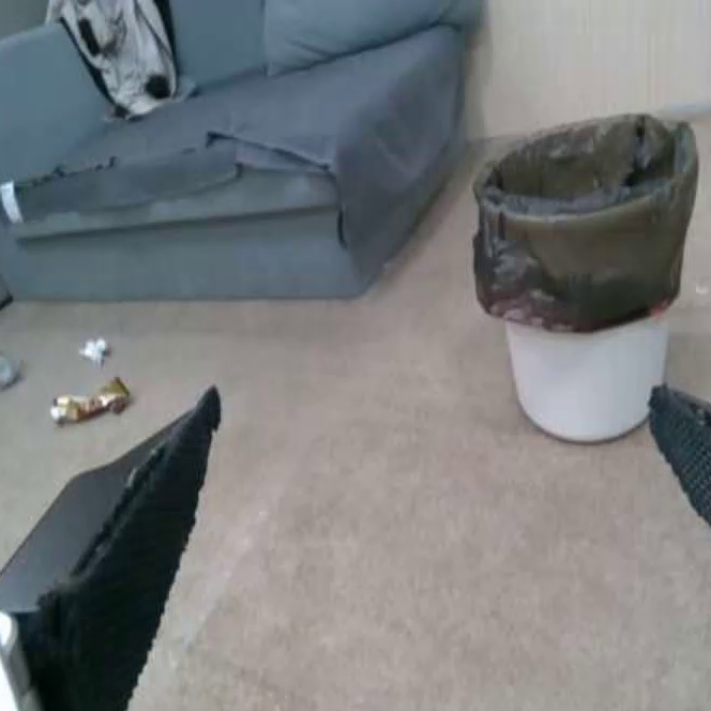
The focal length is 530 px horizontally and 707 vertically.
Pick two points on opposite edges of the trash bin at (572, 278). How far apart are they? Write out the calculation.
Real size: about 22.9 cm
Edge pixels: (475, 278), (679, 278)
Size in pixels = 679 - 475 = 204 px
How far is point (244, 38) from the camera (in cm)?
172.0
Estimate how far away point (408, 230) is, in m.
1.302
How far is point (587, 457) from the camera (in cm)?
66.0
